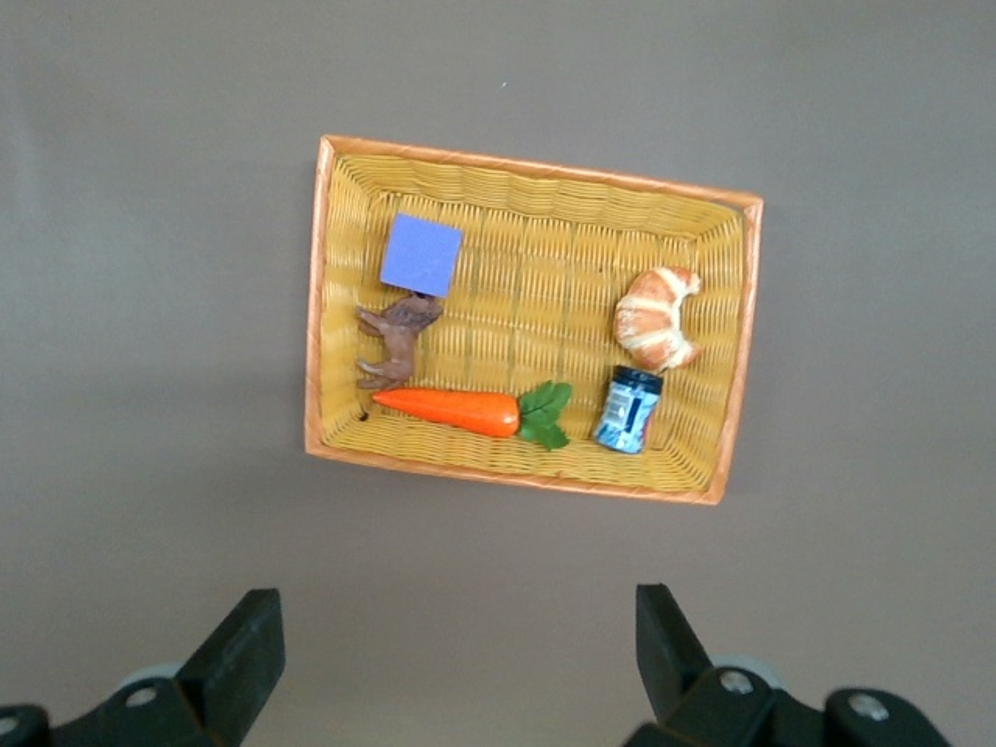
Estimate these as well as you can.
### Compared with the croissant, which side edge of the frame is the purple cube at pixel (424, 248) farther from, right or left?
Right.

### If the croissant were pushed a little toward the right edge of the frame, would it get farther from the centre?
Yes.

